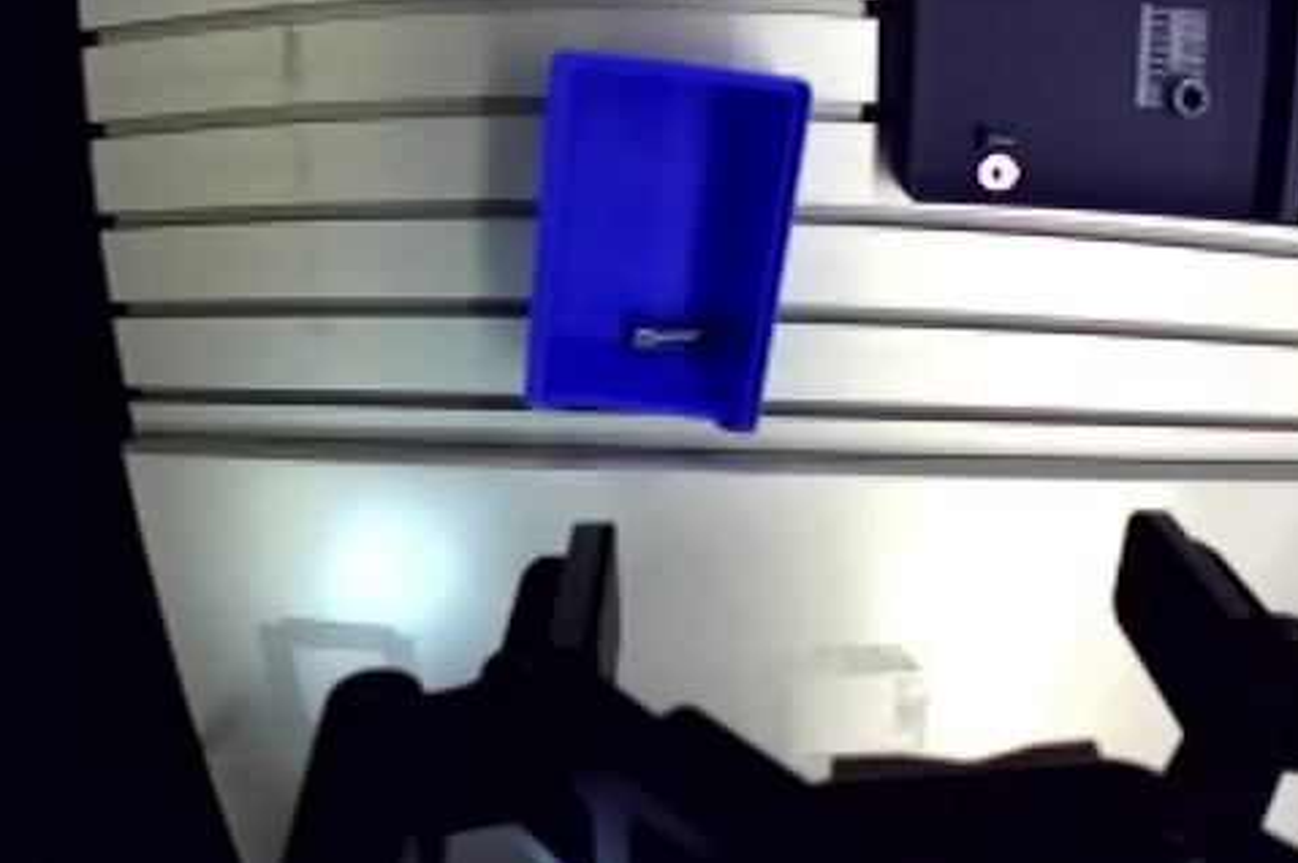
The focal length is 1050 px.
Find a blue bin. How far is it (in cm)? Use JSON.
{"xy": [644, 185], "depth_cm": 47.6}
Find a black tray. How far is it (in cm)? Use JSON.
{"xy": [1052, 23], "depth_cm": 43.7}
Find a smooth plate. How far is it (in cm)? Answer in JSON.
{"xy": [902, 541], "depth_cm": 54.3}
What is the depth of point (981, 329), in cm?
50.6
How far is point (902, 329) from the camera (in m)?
0.51
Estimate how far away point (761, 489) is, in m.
0.53
